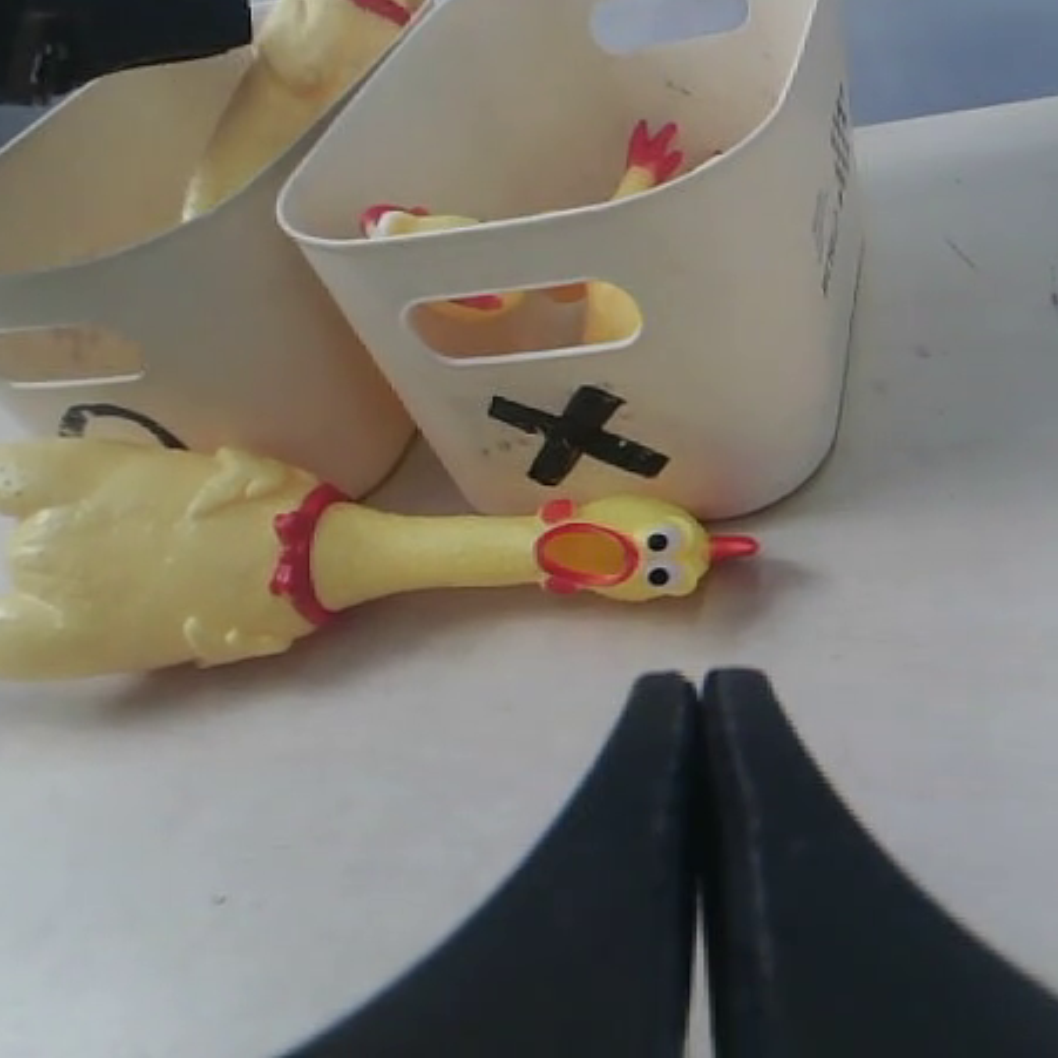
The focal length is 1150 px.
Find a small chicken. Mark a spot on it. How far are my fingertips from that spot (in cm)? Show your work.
Where the fingertips would meet: pixel (695, 753), depth ≈ 12.0 cm
Small chicken: pixel (158, 554), depth ≈ 40.7 cm
Forward = object depth - fingertip depth = 40.7 - 12.0 = 28.7 cm
Right of the fingertips ≈ -18.9 cm
Down from the fingertips ≈ 0.6 cm
Total distance = sqrt(forward^2 + right^2 + down^2) = sqrt(28.7^2 + (-18.9)^2 + 0.6^2) = 34.4 cm
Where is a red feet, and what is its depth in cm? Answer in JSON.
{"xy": [648, 153], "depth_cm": 55.9}
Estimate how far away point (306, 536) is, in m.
0.404
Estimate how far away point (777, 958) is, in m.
0.068
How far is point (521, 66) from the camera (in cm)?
53.8
